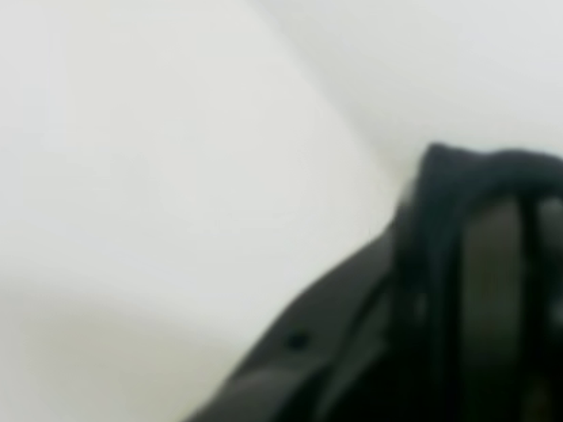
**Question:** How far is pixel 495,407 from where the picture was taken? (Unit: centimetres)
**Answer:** 9.4

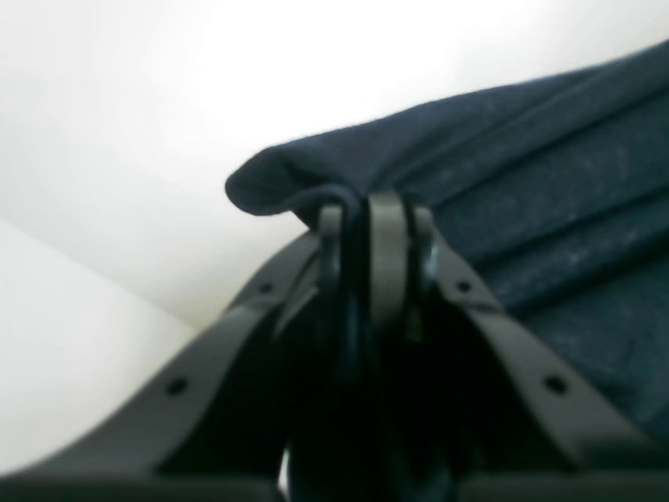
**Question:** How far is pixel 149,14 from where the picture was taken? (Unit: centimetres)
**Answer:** 46.0

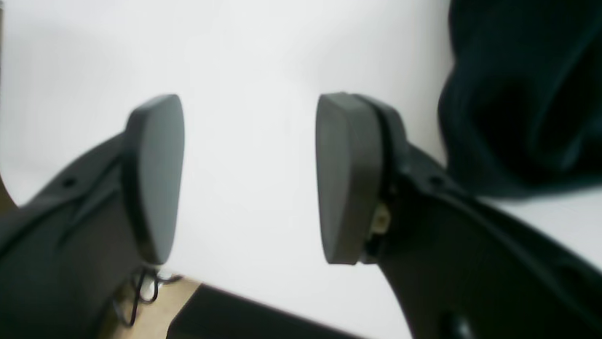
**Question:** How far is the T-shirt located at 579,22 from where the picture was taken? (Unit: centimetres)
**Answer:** 16.2

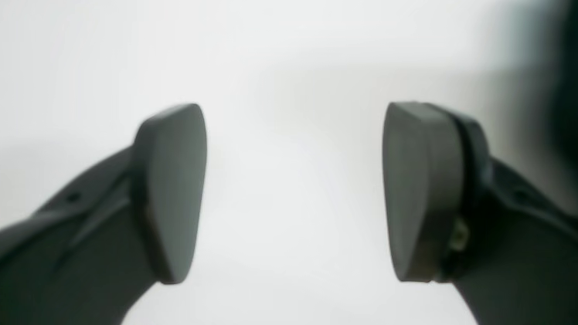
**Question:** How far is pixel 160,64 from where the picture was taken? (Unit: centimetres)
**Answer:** 22.7

